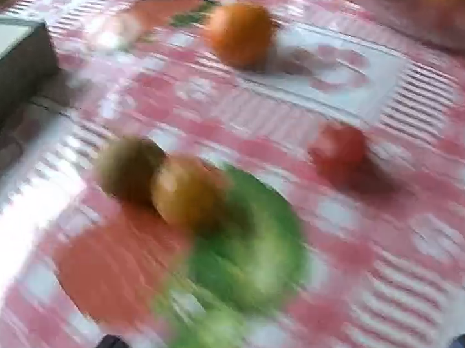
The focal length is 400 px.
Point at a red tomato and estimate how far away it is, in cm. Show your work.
Location: (338, 151)
Opposite edges: (320, 175), (356, 128)
Span in pixels = √((356 − 320)² + (175 − 128)²) = 59 px
Real span ≈ 2.2 cm
Distance = focal length × real span ÷ span in pixels = 400 × 2.2 ÷ 59 = 14.9 cm
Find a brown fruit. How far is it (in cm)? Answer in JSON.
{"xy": [127, 166], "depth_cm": 13.0}
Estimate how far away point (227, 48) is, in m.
0.173
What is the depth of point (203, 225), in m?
0.134
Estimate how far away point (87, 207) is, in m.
0.143
